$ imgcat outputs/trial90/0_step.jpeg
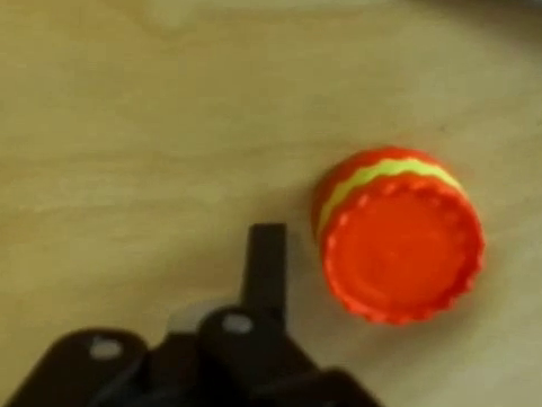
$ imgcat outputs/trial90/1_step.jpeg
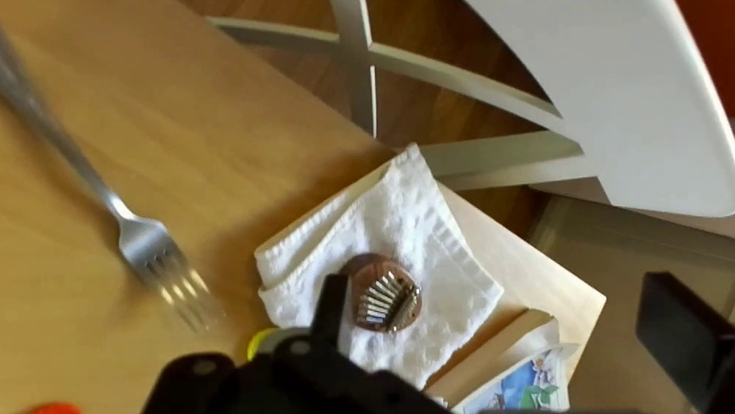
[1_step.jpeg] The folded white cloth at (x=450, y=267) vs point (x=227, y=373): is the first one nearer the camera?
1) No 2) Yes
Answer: 1
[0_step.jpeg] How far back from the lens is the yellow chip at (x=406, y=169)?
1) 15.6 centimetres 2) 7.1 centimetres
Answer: 1
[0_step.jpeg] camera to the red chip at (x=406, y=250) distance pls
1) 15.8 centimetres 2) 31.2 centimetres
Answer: 1
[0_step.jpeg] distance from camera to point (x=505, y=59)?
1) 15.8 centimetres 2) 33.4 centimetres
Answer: 1
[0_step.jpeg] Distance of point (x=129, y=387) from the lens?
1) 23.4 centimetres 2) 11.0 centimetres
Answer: 2
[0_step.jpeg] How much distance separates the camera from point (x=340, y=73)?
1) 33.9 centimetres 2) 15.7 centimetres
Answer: 2
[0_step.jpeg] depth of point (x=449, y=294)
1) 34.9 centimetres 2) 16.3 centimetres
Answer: 2
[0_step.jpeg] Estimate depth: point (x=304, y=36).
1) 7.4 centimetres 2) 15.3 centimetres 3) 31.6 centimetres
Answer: 2
